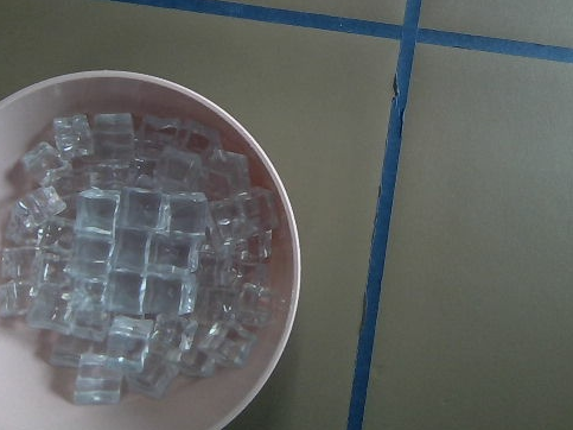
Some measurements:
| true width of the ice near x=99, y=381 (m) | 0.03 |
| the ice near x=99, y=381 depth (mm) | 323 |
